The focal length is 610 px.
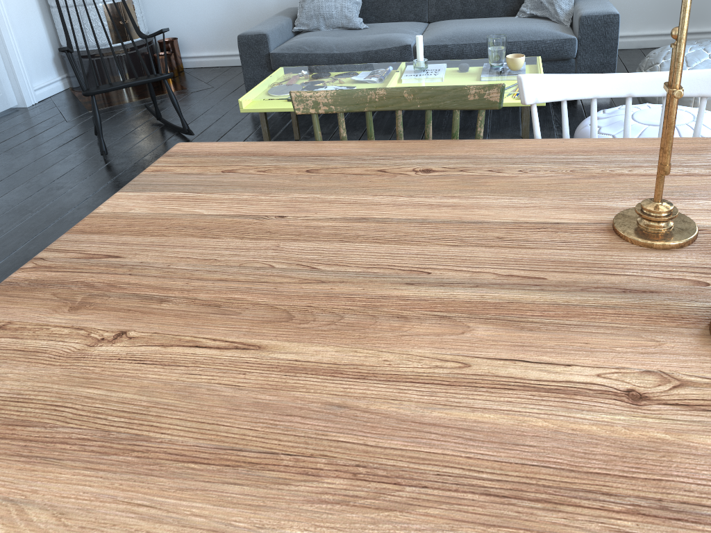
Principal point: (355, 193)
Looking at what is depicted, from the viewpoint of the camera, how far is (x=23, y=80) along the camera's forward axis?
474cm

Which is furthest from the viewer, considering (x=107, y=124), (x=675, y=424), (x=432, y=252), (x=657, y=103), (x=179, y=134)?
(x=107, y=124)

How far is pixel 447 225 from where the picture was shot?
973 mm

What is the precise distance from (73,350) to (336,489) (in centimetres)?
41

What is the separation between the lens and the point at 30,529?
1.77 ft

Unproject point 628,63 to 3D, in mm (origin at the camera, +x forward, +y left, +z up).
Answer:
(4243, -1896, 903)

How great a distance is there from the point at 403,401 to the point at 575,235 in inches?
16.3

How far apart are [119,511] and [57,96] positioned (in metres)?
5.11

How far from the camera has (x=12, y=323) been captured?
0.84m

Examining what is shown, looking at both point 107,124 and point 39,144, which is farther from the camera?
point 107,124

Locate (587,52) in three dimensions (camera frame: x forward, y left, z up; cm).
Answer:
(358, -136, 83)

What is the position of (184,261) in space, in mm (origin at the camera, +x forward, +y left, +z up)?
(953, 267, -105)

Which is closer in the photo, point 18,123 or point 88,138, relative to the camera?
point 88,138

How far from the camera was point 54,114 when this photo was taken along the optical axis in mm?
4522

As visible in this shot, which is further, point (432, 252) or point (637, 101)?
point (637, 101)

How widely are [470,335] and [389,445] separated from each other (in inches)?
7.4

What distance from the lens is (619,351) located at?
0.68 meters

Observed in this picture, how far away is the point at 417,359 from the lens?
70 centimetres

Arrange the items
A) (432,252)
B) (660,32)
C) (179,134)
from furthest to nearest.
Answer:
(660,32), (179,134), (432,252)

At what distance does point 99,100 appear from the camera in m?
4.75

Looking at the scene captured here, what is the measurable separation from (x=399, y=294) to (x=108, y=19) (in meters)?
4.75

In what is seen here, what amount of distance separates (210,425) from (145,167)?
2.91 m

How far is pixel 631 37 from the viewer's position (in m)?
4.55
